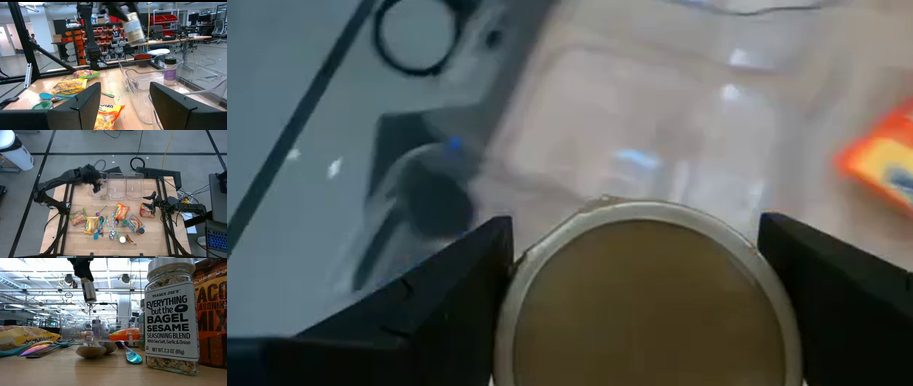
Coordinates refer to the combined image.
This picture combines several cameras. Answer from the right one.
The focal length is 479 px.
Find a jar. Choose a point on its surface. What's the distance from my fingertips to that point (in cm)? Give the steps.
Where the fingertips would meet: at (632, 230), depth ≈ 11.0 cm
Jar: at (644, 305), depth ≈ 9.1 cm
Forward = object depth − fingertip depth = 9.1 − 11.0 = -1.9 cm
Right of the fingertips ≈ 0.1 cm
Down from the fingertips ≈ 1.1 cm
Straight-line distance = √(forward² + right² + down²) = √((-1.9)² + 0.1² + 1.1²) = 2.2 cm
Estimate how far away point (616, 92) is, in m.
0.437
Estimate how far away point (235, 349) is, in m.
0.035
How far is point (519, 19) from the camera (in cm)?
43.0
